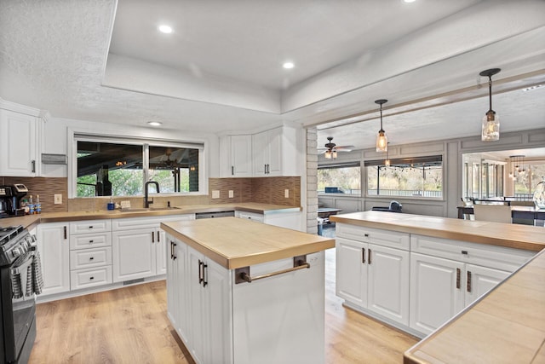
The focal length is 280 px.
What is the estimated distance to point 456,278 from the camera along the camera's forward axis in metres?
2.02

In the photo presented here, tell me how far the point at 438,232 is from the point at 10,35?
9.82ft

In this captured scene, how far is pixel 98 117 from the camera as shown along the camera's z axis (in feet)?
11.7

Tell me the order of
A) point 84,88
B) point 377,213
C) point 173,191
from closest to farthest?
1. point 84,88
2. point 377,213
3. point 173,191

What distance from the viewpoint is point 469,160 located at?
24.5 ft

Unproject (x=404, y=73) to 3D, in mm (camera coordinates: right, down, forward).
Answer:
(1012, -832, 2186)

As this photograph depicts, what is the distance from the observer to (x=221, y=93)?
3.00 metres

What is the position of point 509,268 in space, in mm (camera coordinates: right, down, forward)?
(1494, 547, 1789)

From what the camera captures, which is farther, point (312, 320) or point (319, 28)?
point (319, 28)

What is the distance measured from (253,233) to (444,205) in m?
6.71

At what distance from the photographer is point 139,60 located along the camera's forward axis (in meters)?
2.53

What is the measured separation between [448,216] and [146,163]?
274 inches

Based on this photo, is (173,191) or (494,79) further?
(173,191)

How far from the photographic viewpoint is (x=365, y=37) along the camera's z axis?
7.09 ft

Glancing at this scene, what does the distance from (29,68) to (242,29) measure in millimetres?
1571

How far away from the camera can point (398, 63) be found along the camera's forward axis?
2.19m

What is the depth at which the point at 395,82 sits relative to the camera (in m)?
2.37

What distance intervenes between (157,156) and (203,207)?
1.15 metres

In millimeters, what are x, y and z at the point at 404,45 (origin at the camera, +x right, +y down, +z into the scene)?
(999, -1028, 2143)

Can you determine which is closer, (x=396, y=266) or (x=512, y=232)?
(x=512, y=232)

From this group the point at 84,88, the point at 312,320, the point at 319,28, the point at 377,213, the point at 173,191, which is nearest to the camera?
the point at 312,320

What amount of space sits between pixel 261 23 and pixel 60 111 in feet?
8.85

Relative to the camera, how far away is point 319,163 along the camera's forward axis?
10539 mm
